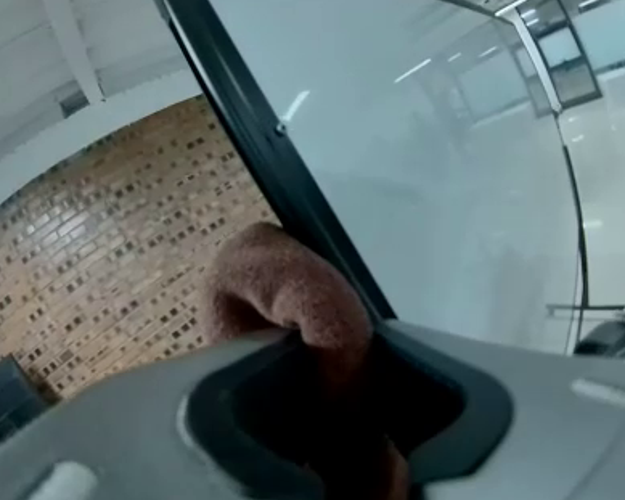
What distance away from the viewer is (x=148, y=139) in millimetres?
1265

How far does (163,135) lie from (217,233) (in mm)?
723

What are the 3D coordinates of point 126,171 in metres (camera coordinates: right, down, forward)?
(-1.127, -0.423, 1.222)

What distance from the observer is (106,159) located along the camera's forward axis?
45.50 inches

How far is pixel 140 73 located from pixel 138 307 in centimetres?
146.1

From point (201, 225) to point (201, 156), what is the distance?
1.478 ft

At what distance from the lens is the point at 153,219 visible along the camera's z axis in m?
1.330

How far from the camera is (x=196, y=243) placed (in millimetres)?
1463

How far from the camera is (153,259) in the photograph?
134.4 cm

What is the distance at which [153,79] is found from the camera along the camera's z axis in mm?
1186

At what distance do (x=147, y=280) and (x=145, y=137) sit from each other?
2.853 ft

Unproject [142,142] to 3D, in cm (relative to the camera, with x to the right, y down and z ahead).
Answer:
(-106.9, -61.7, 124.7)

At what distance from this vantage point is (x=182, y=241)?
1421 mm

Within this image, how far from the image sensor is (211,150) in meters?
1.466

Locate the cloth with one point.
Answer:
[291, 293]
